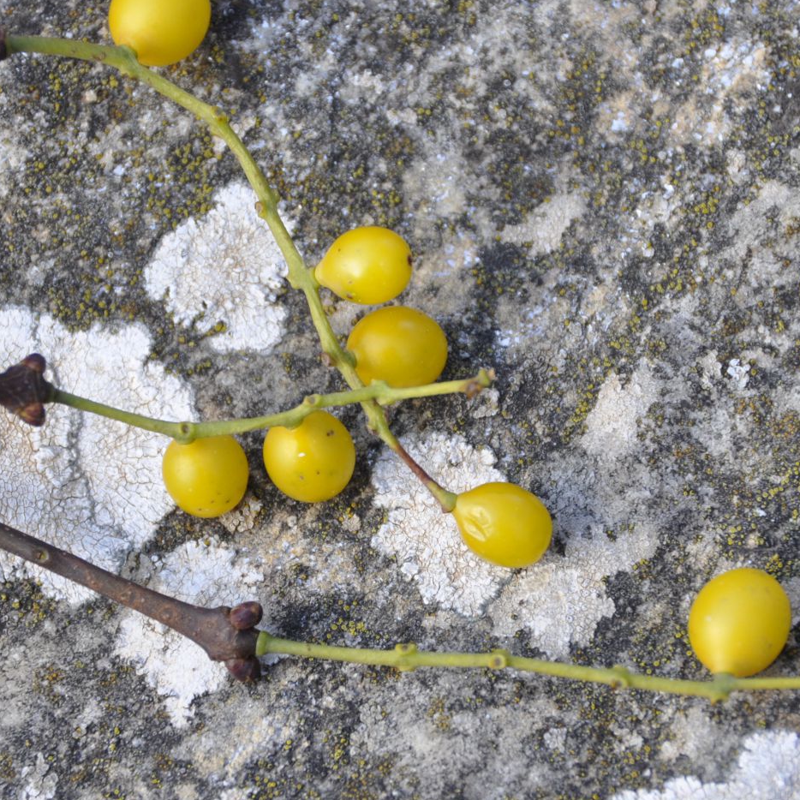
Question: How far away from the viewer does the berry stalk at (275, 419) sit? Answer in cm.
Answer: approximately 12.4 cm

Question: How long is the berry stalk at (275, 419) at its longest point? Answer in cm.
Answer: approximately 3.6 cm

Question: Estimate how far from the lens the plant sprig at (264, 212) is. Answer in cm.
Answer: approximately 13.1 cm

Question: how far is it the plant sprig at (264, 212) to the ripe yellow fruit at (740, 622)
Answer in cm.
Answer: approximately 5.3 cm

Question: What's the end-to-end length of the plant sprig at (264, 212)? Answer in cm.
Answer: approximately 5.3 cm

